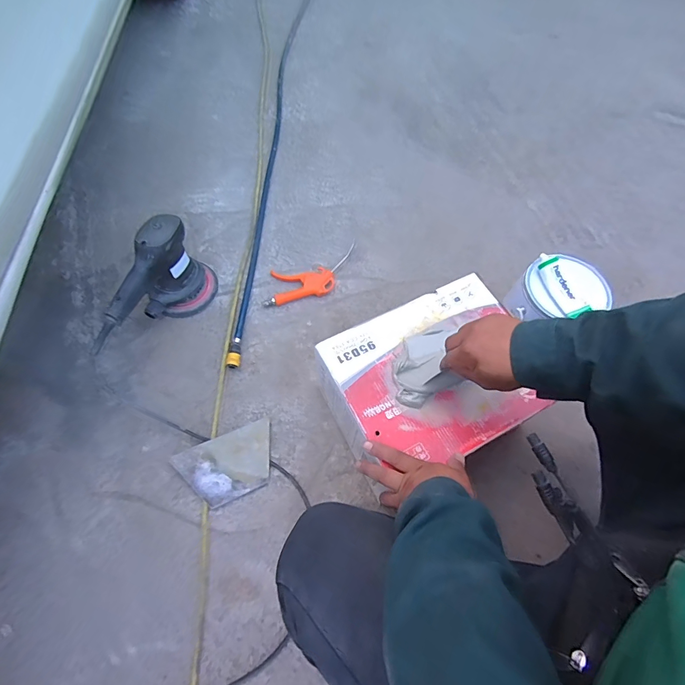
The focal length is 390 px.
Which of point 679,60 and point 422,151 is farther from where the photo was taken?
point 679,60

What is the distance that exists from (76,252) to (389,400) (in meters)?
0.786

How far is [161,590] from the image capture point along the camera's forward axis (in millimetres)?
613

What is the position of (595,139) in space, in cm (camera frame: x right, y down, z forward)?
(72.8, -58.4, 113.2)

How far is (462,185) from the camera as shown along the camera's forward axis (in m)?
1.043

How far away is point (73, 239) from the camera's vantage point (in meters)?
0.897

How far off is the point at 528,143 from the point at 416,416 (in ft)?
3.137

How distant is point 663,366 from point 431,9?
1.637 metres

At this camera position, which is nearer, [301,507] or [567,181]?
[301,507]

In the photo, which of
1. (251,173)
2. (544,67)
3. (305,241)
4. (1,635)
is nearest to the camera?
(1,635)

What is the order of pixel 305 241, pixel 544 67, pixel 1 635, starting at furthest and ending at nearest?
pixel 544 67
pixel 305 241
pixel 1 635

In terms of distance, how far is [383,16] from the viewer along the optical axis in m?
1.395

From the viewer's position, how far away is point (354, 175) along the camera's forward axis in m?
1.038

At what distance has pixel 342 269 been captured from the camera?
899 millimetres

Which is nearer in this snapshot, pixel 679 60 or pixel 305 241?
pixel 305 241

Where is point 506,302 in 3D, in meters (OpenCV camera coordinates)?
(0.312, -0.076, 0.747)

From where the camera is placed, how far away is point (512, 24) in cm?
143.1

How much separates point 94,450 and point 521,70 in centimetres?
157.5

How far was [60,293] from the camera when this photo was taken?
32.69 inches

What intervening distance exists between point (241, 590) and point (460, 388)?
1.520ft

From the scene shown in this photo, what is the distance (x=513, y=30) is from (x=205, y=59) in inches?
42.73

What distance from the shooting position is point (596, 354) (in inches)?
15.00

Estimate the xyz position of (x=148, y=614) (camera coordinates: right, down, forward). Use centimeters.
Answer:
(-29.6, 41.4, 59.9)
